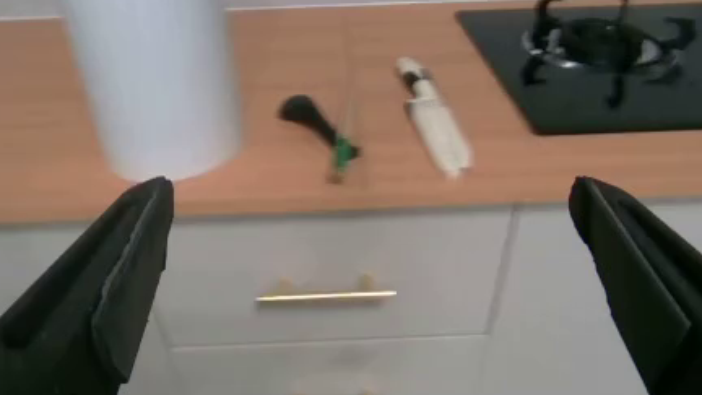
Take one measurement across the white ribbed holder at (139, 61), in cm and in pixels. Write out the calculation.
True size ≈ 11.4 cm
Endpoints: (81, 74), (229, 43)
Apparent size = √((229 - 81)² + (74 - 43)²) = 151 px
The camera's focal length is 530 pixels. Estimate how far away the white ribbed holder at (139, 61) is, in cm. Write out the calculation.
Depth = focal length · true size / apparent size = 530 · 11.4 / 151 = 40.0 cm
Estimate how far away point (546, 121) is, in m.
0.501
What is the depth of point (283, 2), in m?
0.806
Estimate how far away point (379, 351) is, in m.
0.564
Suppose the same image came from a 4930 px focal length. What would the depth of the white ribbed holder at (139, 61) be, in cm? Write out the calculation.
Depth = focal length · true size / apparent size = 4930 · 11.4 / 151 = 372.2 cm
